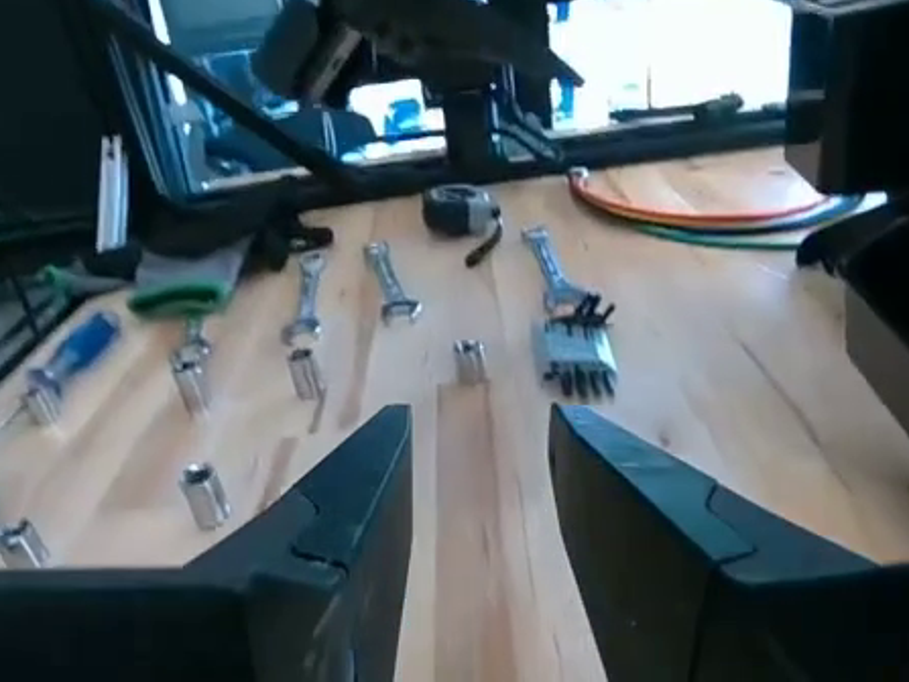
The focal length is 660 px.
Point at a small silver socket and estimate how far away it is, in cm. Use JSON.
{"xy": [200, 481], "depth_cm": 31.0}
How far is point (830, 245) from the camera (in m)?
0.43
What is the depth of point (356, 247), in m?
0.60
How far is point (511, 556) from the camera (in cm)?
27.1
